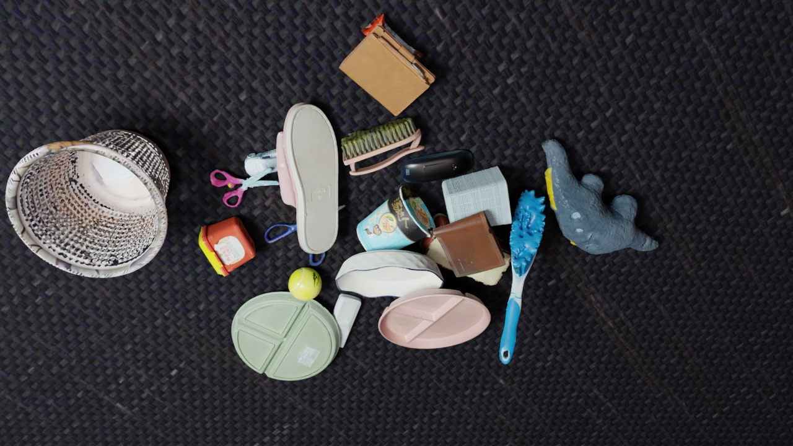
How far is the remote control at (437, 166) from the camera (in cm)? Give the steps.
Edges: (400, 173), (473, 160)
Actual size parallel to the image plane ≈ 13.8 cm
Apparent size = √((473 - 400)² + (173 - 160)²) = 74 px
Focal length ≈ 570 px
Depth = focal length × actual size / apparent size = 570 × 13.8 / 74 = 106.3 cm
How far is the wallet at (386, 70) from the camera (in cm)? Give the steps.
Edges: (357, 45), (418, 97)
Actual size parallel to the image plane ≈ 13.5 cm
Apparent size = √((418 - 357)² + (97 - 45)²) = 80 px
Depth = focal length × actual size / apparent size = 570 × 13.5 / 80 = 96.2 cm
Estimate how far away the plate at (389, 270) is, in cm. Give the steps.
Edges: (335, 276), (442, 276)
Actual size parallel to the image plane ≈ 20.5 cm
Apparent size = 442 - 335 = 107 px
Depth = focal length × actual size / apparent size = 570 × 20.5 / 107 = 109.2 cm
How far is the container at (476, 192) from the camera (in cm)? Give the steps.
Edges: (443, 196), (509, 196)
Actual size parallel to the image plane ≈ 12.3 cm
Apparent size = 509 - 443 = 66 px
Depth = focal length × actual size / apparent size = 570 × 12.3 / 66 = 106.2 cm
